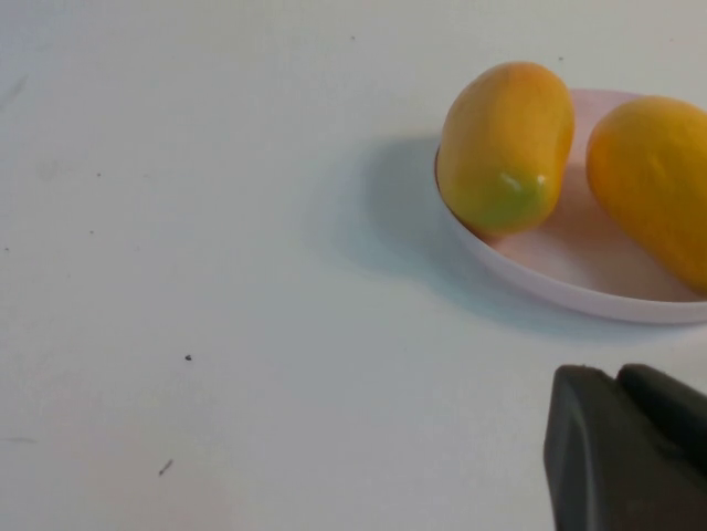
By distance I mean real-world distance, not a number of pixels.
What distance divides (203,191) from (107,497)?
185 millimetres

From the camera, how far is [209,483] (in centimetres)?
24.0

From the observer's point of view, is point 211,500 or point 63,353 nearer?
point 211,500

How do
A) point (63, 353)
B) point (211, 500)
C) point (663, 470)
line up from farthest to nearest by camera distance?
point (63, 353) → point (211, 500) → point (663, 470)

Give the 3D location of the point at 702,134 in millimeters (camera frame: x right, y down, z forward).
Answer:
(148, -59, 282)

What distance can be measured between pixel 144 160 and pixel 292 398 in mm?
203

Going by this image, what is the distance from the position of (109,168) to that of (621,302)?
28.8 cm

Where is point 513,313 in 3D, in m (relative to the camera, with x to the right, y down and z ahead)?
(0.073, 0.017, 0.297)

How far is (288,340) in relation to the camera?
289 mm

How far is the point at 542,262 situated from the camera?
0.318 meters

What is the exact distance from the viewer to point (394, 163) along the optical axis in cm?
39.0

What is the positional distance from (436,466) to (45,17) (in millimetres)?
524

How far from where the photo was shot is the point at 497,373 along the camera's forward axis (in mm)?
272

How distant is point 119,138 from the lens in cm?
41.9

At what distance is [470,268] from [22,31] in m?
0.442

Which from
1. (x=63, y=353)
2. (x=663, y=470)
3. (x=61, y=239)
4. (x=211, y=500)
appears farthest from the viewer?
(x=61, y=239)

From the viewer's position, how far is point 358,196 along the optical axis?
36.6 cm

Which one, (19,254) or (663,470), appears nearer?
(663,470)

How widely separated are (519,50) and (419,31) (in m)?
0.081

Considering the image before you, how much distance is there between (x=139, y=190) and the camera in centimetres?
37.6

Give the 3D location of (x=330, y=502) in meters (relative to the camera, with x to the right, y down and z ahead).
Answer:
(-0.006, 0.079, 0.233)

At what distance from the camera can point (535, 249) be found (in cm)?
32.5

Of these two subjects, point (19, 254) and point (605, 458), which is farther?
point (19, 254)
